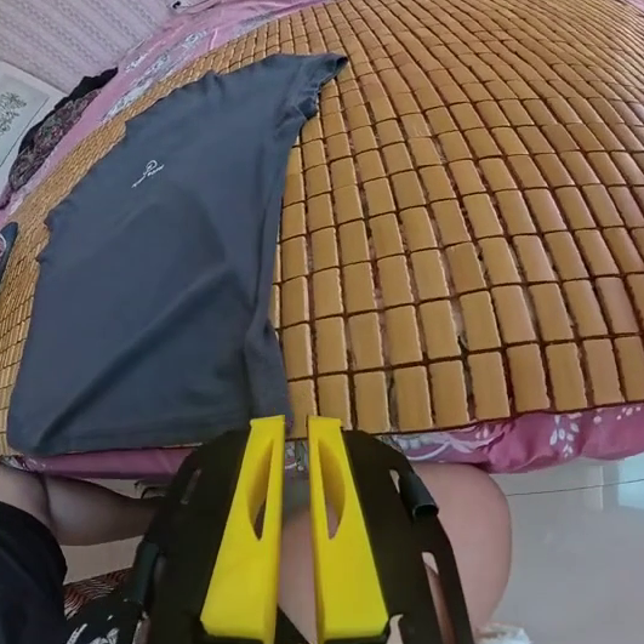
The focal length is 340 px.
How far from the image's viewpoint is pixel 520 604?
1.346 ft

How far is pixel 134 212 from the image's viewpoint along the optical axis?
37.5cm

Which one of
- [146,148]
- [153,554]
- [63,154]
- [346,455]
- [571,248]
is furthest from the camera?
[63,154]

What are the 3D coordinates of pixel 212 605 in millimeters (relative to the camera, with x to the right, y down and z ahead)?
(-21, 52, 46)

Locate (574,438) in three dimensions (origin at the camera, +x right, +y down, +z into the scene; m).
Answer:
(0.150, 0.057, 0.161)

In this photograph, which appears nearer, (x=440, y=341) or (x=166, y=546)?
(x=166, y=546)

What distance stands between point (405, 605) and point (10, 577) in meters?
0.41

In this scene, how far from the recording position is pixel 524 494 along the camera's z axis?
1.630ft

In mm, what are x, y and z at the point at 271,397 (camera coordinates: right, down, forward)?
(-32, 46, 206)

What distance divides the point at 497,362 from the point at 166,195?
36.0 cm

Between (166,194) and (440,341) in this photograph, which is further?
(166,194)

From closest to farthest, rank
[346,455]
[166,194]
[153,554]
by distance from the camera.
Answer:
[153,554], [346,455], [166,194]

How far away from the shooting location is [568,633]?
1.131 ft

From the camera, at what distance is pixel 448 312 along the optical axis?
19.0 centimetres

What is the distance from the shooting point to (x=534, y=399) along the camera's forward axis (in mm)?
155

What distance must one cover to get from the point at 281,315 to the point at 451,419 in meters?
0.12

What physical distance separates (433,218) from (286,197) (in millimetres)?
118

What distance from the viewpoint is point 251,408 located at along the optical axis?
0.690ft

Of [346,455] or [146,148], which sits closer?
[346,455]

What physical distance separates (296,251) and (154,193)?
0.789 ft

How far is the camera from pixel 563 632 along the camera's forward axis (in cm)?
35.0

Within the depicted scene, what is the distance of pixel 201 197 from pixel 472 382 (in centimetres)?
29.1

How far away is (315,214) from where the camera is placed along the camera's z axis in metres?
0.26
